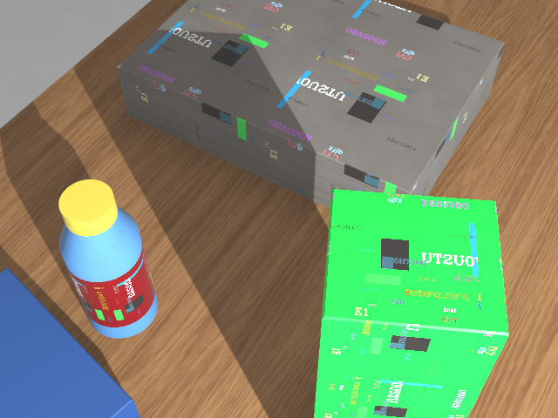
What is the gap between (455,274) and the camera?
0.903 feet

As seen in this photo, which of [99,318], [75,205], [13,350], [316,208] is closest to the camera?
[75,205]

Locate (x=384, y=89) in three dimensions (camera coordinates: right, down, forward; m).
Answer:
(0.077, -0.088, 0.541)

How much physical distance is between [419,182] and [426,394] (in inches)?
8.53

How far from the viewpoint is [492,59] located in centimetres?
56.0

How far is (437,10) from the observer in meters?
0.684

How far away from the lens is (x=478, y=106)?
0.588 meters

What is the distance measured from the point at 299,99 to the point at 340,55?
2.27 inches

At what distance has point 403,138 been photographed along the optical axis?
0.511m

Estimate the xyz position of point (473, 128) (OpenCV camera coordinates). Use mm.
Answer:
(155, -64, 592)

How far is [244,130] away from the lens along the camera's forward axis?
0.530 meters

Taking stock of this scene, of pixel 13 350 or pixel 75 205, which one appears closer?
pixel 75 205

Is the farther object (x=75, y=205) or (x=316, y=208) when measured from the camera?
(x=316, y=208)

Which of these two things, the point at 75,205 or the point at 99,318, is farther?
the point at 99,318

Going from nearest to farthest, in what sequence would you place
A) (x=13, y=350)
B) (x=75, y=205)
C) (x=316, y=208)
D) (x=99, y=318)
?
(x=75, y=205) → (x=13, y=350) → (x=99, y=318) → (x=316, y=208)

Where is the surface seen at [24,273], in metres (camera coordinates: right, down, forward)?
(-0.177, 0.045, 0.510)

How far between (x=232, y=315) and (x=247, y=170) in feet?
0.414

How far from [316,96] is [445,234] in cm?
27.0

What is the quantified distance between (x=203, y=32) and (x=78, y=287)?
243 millimetres

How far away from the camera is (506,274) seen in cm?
50.8

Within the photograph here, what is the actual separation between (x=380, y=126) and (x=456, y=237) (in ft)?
0.796

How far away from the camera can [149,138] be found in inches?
23.17

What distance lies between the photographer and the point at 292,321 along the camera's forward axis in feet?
1.596
